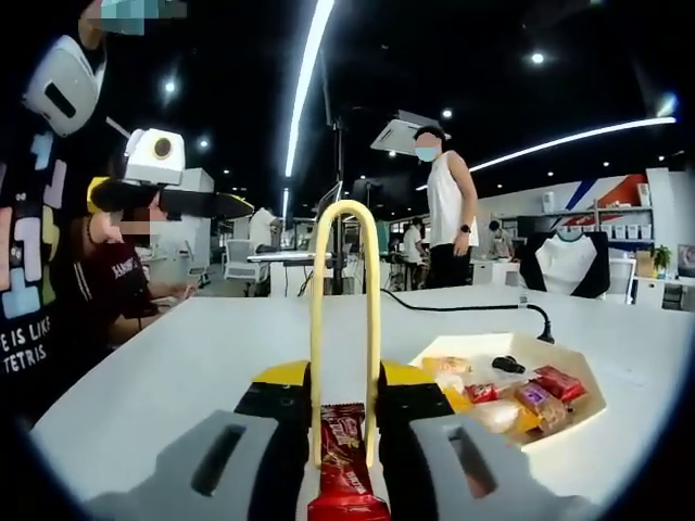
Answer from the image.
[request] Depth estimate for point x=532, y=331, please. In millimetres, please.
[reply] approximately 295 millimetres
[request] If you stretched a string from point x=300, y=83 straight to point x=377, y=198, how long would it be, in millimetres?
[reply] approximately 1398 millimetres
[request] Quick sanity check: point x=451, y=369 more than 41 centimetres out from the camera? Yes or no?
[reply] no
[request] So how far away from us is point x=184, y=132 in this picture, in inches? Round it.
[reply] approximately 110 inches
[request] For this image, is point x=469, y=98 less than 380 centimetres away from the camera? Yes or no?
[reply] yes
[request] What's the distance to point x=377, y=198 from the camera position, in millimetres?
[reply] approximately 1975 millimetres
